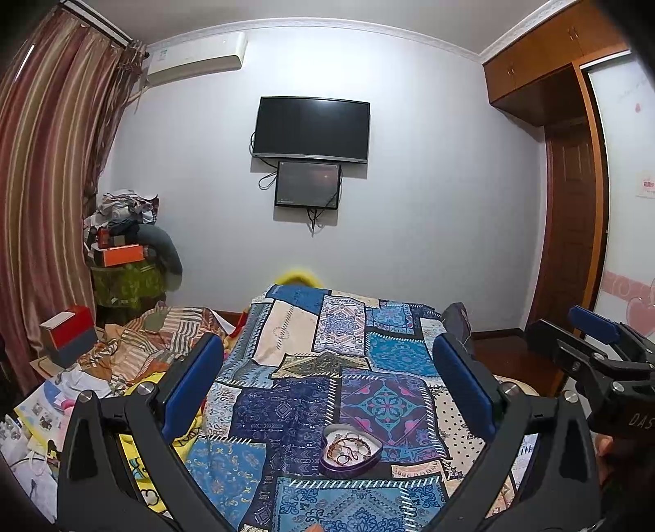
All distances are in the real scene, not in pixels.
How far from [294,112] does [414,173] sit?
2.928 ft

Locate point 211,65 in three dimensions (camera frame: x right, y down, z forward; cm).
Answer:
(-87.6, -147.4, 128.0)

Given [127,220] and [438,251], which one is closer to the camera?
[127,220]

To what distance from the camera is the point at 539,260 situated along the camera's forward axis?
1.693m

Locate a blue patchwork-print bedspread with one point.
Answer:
[311,368]

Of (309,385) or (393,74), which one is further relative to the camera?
(393,74)

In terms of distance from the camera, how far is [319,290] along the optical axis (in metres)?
1.021

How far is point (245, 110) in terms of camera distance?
4.727 feet

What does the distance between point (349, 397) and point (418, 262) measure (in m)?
1.413

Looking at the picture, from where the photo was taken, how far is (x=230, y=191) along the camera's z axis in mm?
1550

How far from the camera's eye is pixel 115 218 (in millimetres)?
1168

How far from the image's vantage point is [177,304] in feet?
5.501

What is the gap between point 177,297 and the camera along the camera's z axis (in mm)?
1667

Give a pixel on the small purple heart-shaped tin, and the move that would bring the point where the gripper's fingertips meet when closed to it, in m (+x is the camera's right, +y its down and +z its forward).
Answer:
(351, 450), offset (0.034, 0.249, 0.174)

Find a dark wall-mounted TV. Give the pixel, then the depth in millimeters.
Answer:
[312, 126], 1425 millimeters

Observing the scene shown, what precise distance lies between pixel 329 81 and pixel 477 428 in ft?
6.249

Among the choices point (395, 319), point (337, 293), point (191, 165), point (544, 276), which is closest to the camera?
point (395, 319)

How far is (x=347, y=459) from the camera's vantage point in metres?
0.287

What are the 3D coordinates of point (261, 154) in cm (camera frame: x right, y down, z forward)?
(-42.2, -68.9, 144.3)

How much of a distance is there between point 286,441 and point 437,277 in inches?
65.26
